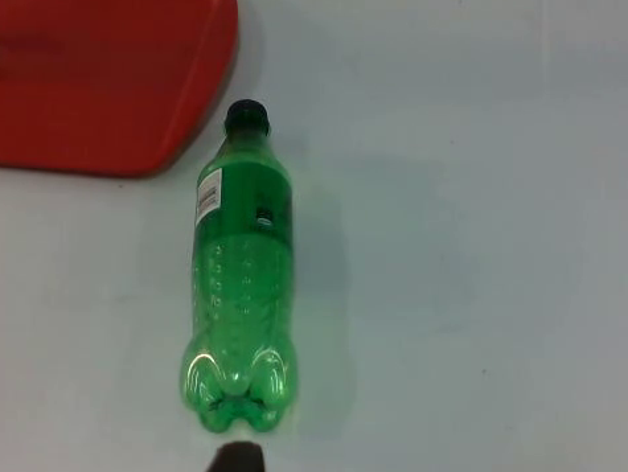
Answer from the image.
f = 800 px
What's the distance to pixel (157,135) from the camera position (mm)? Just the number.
596

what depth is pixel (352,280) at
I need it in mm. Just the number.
507

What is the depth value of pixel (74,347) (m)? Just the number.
0.473

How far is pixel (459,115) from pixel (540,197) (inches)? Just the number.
3.9

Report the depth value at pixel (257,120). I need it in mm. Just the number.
550

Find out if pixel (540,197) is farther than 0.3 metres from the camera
yes

